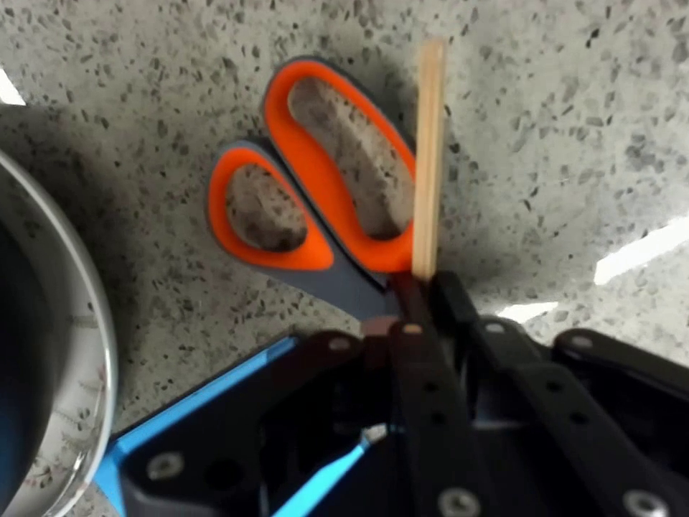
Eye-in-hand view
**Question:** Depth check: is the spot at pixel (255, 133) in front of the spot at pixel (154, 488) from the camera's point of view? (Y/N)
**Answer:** N.

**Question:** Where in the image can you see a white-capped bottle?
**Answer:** White-capped bottle not visible.

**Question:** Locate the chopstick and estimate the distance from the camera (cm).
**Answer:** (428, 159), 15.0 cm

